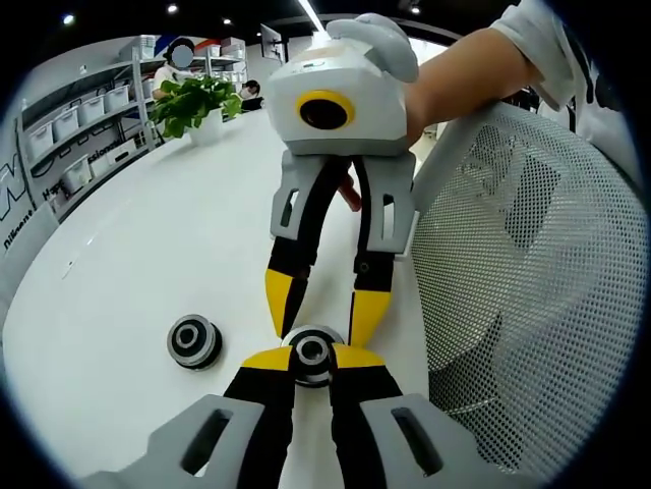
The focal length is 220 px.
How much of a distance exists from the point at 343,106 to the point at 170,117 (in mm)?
790

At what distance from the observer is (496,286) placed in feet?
0.429

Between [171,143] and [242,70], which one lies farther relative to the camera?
[242,70]

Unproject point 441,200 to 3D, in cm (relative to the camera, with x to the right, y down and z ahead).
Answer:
(14.6, -5.9, 23.0)

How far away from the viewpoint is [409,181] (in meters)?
0.116

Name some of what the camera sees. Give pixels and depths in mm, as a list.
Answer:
- wheel [310,352]: 122 mm

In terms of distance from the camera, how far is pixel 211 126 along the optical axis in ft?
2.043

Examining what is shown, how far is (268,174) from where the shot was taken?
362 mm

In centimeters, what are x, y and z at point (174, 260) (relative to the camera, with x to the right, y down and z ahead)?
(-17.2, 1.4, 20.9)

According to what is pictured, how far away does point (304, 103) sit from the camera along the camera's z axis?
82 mm

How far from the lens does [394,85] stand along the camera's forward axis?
78 mm

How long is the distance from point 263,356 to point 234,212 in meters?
0.226

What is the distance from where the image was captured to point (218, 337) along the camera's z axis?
136mm

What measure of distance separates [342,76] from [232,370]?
183 millimetres

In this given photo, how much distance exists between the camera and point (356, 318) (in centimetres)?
11.9

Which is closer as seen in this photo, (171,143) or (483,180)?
(483,180)

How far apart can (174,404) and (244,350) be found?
0.077 meters

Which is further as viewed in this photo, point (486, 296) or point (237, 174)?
point (237, 174)
